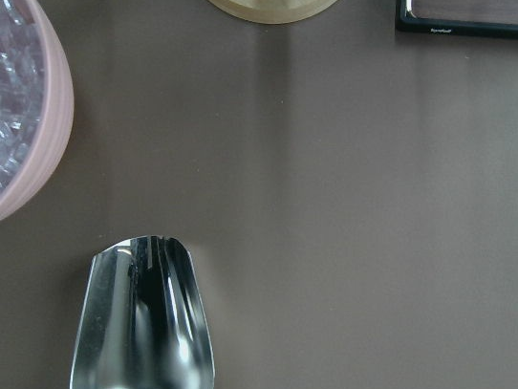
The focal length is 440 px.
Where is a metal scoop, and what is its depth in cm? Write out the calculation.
Location: (143, 345)
Edge pixels: (75, 338), (209, 338)
Span in pixels = 209 − 75 = 134 px
Physical span ≈ 9.0 cm
Distance = focal length × physical span ÷ span in pixels = 440 × 9.0 ÷ 134 = 29.6 cm
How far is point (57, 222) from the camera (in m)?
0.334
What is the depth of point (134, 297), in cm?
31.5
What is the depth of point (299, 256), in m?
0.340
